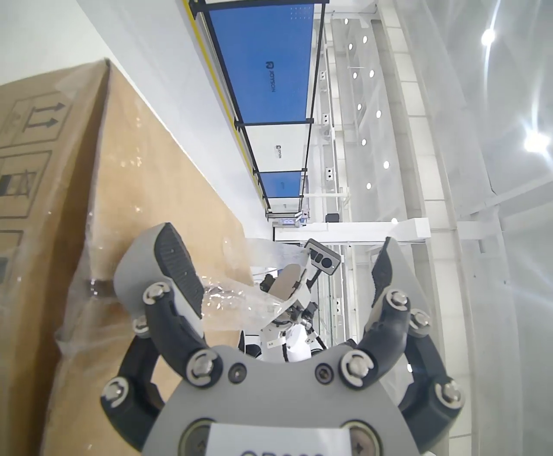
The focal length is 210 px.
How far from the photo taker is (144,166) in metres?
0.125

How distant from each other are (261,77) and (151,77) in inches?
60.93

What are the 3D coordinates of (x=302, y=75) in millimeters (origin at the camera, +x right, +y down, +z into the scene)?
(234, -1798, 2371)

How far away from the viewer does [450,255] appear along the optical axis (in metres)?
4.418

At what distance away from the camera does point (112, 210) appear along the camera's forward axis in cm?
10.1

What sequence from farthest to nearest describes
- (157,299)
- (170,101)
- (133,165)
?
1. (170,101)
2. (133,165)
3. (157,299)

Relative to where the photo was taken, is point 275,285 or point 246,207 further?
point 246,207

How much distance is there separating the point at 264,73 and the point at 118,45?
5.785ft

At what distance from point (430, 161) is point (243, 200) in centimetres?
456.9

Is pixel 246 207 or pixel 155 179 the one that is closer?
pixel 155 179

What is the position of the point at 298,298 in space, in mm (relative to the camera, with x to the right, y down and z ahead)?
(24, 101, 294)

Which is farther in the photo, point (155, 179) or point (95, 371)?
point (155, 179)

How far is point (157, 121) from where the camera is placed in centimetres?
13.9

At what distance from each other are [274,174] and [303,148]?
112.7 cm

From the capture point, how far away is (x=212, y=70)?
222.2cm

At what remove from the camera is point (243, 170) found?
146.62 inches

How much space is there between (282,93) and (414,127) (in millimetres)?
4315

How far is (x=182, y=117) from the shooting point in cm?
164.3

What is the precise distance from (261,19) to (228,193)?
6.248ft

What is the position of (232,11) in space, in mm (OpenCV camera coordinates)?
(-448, -1948, 1724)

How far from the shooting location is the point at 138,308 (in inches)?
3.08

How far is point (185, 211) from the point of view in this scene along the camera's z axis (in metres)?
0.177

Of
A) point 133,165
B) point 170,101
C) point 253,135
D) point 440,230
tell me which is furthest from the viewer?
point 440,230
